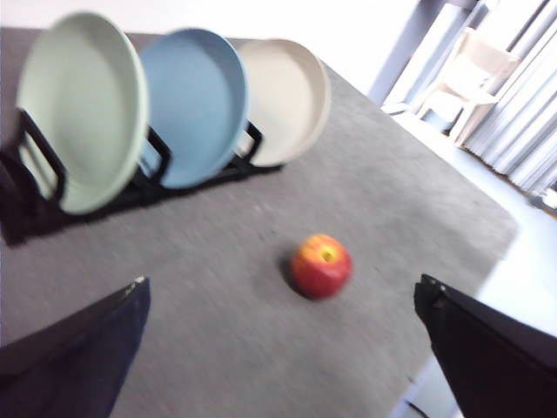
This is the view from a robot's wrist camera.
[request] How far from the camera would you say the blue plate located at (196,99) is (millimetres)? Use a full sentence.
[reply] Seen from the camera, the blue plate located at (196,99) lies at a depth of 516 millimetres.
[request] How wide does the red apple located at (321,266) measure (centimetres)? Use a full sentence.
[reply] Edge to edge, the red apple located at (321,266) spans 7.1 centimetres.
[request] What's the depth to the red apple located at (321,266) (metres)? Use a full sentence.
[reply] The depth of the red apple located at (321,266) is 0.459 metres.
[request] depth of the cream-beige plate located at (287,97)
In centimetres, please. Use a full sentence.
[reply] From the viewpoint of this photo, the cream-beige plate located at (287,97) is 62.9 centimetres away.
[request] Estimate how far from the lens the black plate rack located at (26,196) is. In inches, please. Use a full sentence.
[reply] In camera coordinates, the black plate rack located at (26,196) has a depth of 16.3 inches.
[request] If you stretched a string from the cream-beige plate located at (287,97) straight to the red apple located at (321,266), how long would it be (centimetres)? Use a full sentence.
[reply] Taking depth into account, the cream-beige plate located at (287,97) and the red apple located at (321,266) are 30.0 centimetres apart.
